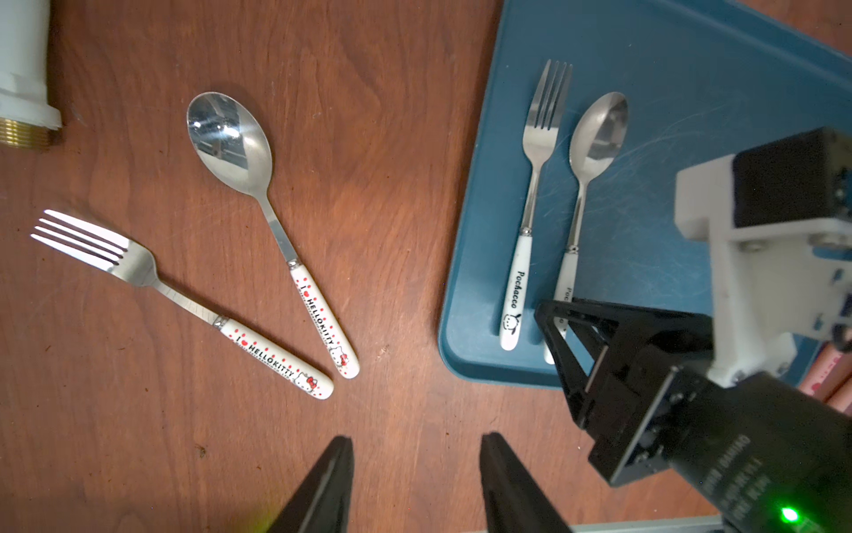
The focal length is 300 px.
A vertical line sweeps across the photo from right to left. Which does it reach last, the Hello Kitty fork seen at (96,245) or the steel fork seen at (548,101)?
The Hello Kitty fork.

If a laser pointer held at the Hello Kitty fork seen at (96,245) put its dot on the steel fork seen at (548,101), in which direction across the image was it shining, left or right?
Right.

